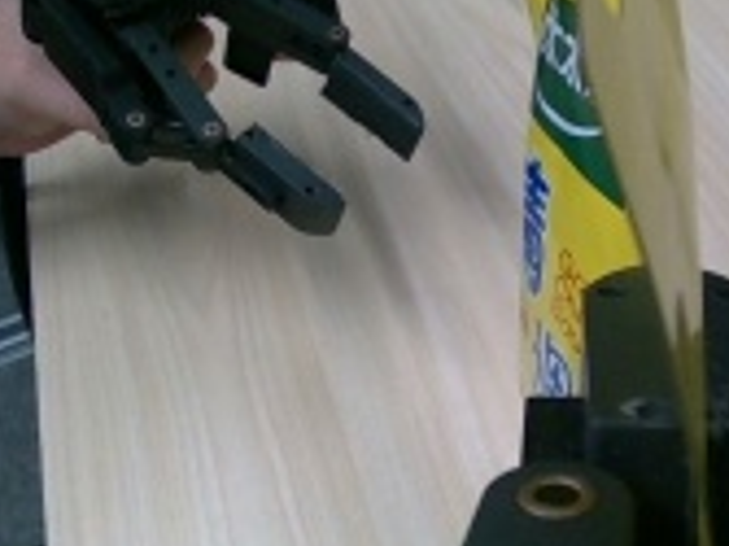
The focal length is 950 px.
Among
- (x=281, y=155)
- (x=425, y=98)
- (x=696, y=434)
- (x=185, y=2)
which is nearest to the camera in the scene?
(x=696, y=434)

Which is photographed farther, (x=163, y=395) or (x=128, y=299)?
(x=128, y=299)

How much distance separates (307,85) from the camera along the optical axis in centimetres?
48.4

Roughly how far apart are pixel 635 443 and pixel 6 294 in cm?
151.9

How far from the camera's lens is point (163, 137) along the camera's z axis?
319 millimetres

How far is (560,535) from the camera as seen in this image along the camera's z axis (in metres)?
0.065

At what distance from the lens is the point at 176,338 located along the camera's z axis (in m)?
0.399

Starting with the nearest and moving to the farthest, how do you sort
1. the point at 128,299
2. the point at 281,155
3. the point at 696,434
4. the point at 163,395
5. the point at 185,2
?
the point at 696,434 < the point at 281,155 < the point at 185,2 < the point at 163,395 < the point at 128,299

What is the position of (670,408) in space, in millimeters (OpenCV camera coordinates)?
(25, 11, 75)

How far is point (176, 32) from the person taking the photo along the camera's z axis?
13.96 inches

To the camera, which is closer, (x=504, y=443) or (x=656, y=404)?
(x=656, y=404)

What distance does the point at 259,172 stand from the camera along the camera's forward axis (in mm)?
316

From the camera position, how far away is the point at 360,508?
323 millimetres

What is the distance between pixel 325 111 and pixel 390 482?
0.206 m

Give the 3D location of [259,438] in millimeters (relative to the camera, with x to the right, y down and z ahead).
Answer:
(-35, 59, 355)

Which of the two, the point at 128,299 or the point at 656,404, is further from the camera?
the point at 128,299

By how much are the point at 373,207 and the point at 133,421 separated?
12.6 cm

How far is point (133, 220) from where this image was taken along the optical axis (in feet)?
1.491

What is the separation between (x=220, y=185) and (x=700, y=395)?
0.393m

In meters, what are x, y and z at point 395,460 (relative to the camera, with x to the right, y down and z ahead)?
(0.012, 0.064, 0.330)

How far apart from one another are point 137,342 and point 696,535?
35.1 centimetres

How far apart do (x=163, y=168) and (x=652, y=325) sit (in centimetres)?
40.5

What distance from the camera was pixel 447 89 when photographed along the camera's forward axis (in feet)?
1.477
